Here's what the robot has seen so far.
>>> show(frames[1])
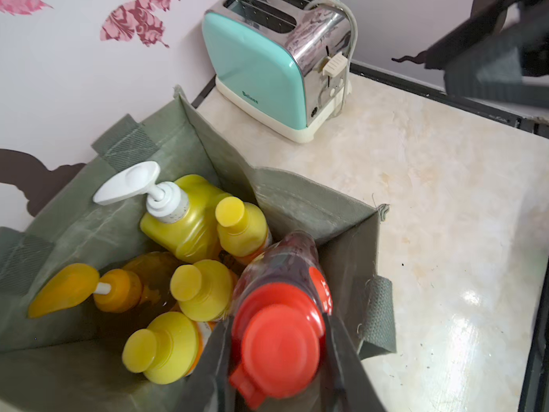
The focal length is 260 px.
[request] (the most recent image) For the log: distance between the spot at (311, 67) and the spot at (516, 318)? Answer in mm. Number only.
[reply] 465
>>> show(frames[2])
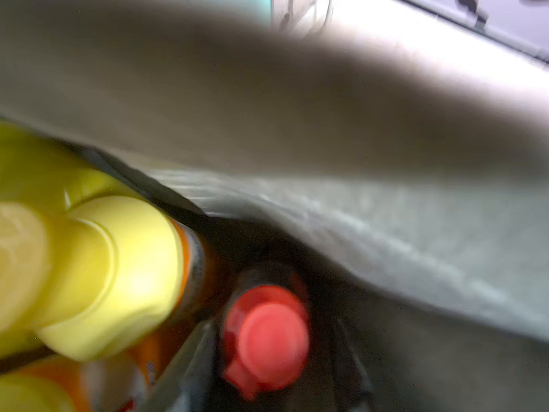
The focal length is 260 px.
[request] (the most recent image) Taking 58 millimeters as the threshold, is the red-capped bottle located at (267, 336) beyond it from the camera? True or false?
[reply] True.
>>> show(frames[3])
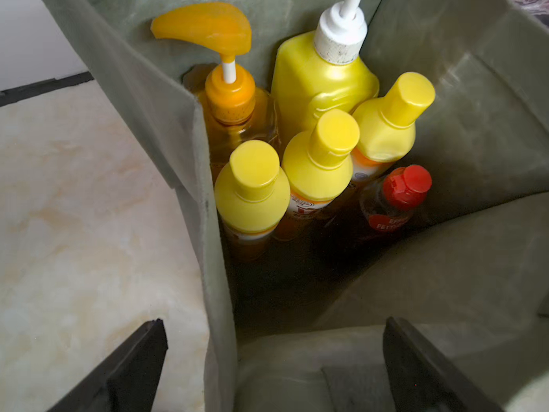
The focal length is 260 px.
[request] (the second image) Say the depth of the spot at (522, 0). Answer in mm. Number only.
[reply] 384
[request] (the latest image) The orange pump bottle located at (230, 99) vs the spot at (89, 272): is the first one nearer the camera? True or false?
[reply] True.
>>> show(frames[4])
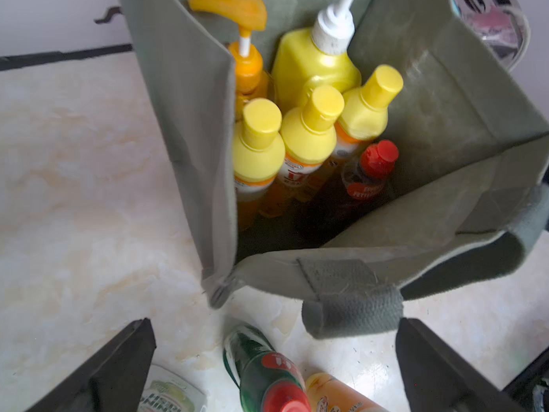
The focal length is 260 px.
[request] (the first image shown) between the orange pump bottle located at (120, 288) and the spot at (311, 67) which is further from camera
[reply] spot at (311, 67)
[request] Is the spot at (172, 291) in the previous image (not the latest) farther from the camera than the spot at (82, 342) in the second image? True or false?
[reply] True.
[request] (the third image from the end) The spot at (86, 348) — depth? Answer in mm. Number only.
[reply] 84
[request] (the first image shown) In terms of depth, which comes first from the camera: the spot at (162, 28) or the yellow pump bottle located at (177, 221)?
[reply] yellow pump bottle located at (177, 221)
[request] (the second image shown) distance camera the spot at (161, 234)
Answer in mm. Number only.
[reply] 94
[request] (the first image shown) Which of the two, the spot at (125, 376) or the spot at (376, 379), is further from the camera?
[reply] spot at (376, 379)
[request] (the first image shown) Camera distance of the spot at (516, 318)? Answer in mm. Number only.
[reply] 398
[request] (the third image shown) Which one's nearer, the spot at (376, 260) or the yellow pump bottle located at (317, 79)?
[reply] yellow pump bottle located at (317, 79)
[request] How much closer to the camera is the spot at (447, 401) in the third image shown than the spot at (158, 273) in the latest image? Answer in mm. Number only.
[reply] 288
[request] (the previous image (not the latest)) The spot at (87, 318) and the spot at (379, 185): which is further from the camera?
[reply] spot at (87, 318)
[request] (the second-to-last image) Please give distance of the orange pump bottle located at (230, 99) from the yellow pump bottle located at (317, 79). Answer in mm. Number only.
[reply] 69
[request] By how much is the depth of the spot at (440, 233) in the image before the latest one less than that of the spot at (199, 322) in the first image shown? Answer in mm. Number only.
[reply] 55
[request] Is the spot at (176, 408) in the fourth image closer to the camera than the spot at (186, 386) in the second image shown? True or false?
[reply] False.
